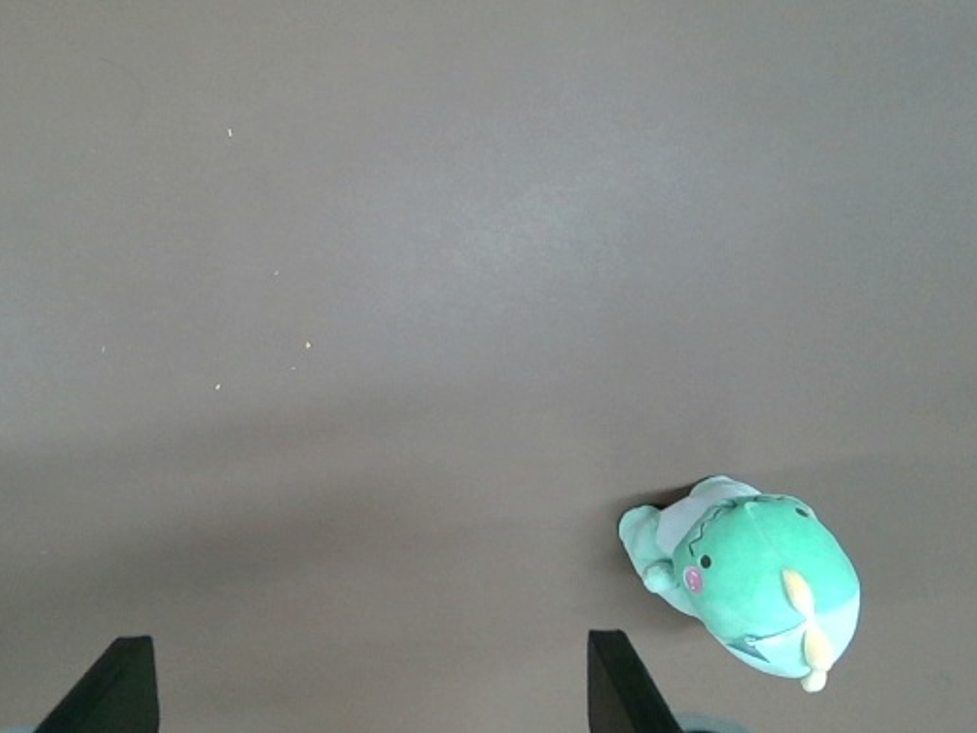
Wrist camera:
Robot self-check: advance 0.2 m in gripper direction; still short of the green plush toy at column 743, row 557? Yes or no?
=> Yes
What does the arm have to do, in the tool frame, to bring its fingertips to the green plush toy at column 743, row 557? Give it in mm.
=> Shift 207 mm right, 79 mm down and 265 mm forward.
